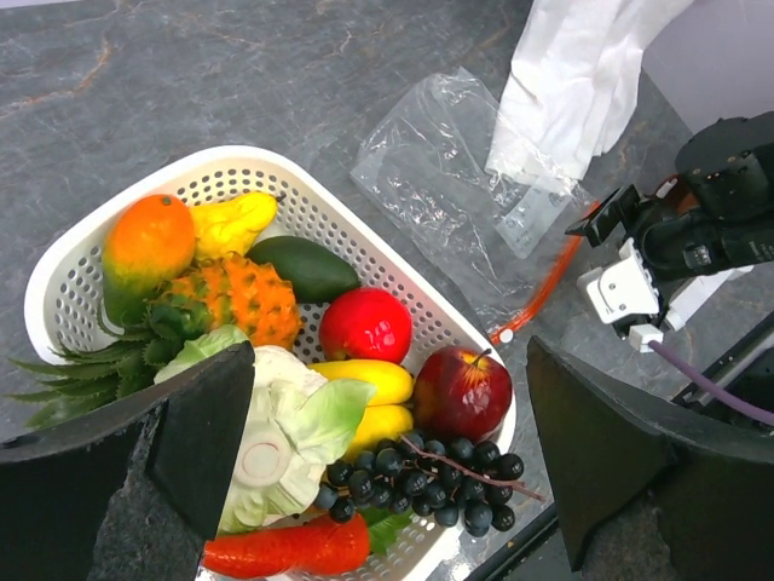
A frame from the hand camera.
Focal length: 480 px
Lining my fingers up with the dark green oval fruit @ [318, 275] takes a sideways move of 64 mm left.
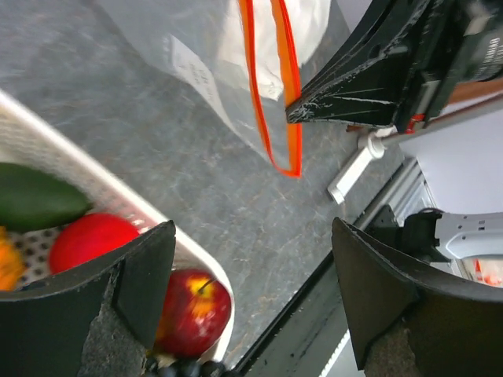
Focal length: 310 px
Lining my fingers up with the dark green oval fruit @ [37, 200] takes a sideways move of 182 mm left.
